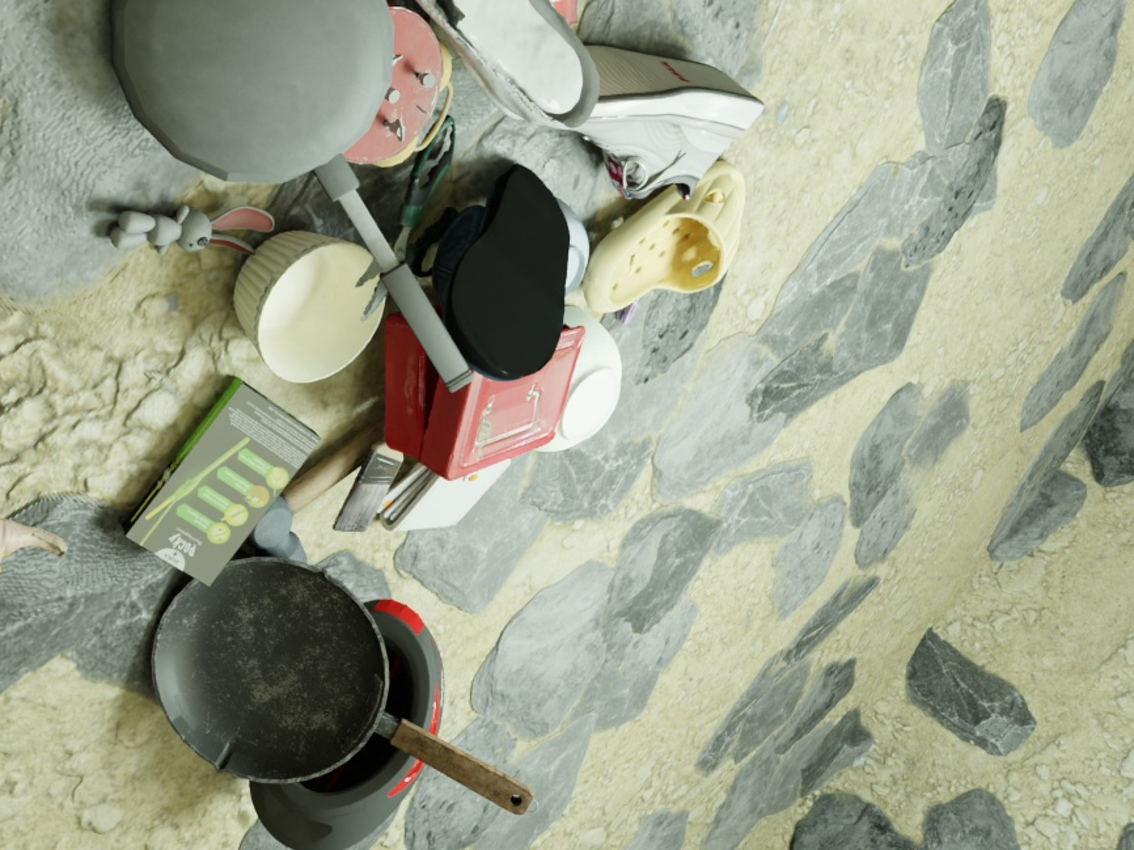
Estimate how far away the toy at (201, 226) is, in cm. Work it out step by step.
Edge pixels: (109, 228), (273, 230)
Actual span across the view ≈ 11.4 cm
Span in pixels = √((273 − 109)² + (230 − 228)²) = 164 px
Focal length ≈ 1200 px
Distance = focal length × actual span ÷ span in pixels = 1200 × 11.4 ÷ 164 = 83.4 cm
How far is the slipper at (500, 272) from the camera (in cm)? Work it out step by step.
Edge pixels: (518, 164), (500, 380)
Actual span across the view ≈ 17.6 cm
Span in pixels = √((518 − 500)² + (380 − 164)²) = 217 px
Distance = focal length × actual span ÷ span in pixels = 1200 × 17.6 ÷ 217 = 97.3 cm
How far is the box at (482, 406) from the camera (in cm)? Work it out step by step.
Edge pixels: (383, 391), (570, 391)
Actual span across the view ≈ 16.1 cm
Span in pixels = 570 − 383 = 187 px
Distance = focal length × actual span ÷ span in pixels = 1200 × 16.1 ÷ 187 = 103.3 cm
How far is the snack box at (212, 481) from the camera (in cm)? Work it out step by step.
Edge pixels: (279, 407), (163, 561)
Actual span across the view ≈ 15.3 cm
Span in pixels = √((279 − 163)² + (561 − 407)²) = 193 px
Distance = focal length × actual span ÷ span in pixels = 1200 × 15.3 ÷ 193 = 95.1 cm
